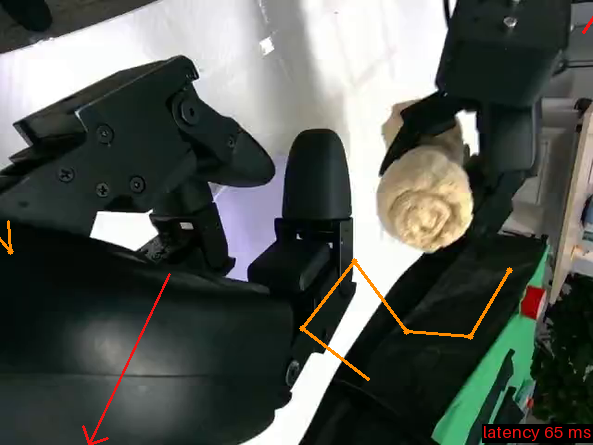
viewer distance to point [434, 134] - 25.3cm
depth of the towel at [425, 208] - 22.0cm
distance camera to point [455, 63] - 20.0cm
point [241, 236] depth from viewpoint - 31.2cm
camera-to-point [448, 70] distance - 20.5cm
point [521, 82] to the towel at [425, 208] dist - 8.4cm
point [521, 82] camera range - 19.2cm
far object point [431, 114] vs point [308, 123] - point [308, 123]
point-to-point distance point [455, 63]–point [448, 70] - 0.5cm
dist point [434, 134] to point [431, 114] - 1.4cm
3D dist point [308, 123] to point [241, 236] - 13.1cm
